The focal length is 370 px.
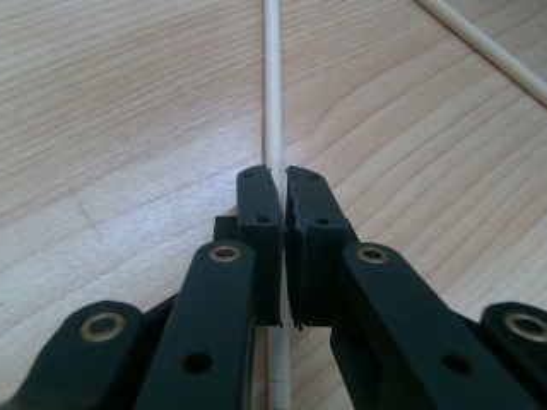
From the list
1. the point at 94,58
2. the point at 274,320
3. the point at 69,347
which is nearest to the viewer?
the point at 69,347

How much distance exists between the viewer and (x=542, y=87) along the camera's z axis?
0.159 m

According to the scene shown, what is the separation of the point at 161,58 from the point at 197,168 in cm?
4.2

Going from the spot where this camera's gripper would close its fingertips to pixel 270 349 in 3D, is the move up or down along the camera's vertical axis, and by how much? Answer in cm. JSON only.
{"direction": "down", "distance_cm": 3.5}

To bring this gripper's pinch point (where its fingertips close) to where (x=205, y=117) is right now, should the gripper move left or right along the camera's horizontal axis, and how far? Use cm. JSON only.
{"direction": "left", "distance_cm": 2.6}

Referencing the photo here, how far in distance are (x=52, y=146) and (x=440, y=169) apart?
13.1 cm

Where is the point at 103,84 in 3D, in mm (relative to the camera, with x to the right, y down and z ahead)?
(-55, -39, 118)

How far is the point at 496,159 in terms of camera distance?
5.72 inches

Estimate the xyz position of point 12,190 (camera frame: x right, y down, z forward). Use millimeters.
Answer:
(-75, -4, 102)

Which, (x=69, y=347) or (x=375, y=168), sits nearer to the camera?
(x=69, y=347)

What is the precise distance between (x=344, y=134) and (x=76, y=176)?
3.52 inches

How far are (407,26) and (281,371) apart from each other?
5.55 inches

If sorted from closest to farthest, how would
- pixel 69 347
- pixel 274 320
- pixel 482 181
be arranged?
pixel 69 347
pixel 274 320
pixel 482 181

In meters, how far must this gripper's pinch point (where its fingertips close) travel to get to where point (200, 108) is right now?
0.046

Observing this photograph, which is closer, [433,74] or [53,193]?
[53,193]

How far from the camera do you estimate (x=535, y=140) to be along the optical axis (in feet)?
0.501

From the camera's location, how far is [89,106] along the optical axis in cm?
11.4

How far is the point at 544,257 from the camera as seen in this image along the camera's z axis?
13.8 centimetres

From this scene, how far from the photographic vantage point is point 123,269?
0.104 metres

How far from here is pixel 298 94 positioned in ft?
0.438

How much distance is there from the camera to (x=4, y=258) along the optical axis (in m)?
0.097

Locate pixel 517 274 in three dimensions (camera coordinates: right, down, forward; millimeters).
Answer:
(85, 24, 133)

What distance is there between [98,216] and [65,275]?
19mm

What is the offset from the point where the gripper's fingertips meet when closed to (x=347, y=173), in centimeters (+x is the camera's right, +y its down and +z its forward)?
(2.2, -1.3, 1.7)

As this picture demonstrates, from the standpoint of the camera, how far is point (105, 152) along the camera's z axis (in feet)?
0.366

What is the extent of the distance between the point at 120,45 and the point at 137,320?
0.101 m

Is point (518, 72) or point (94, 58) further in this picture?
point (518, 72)
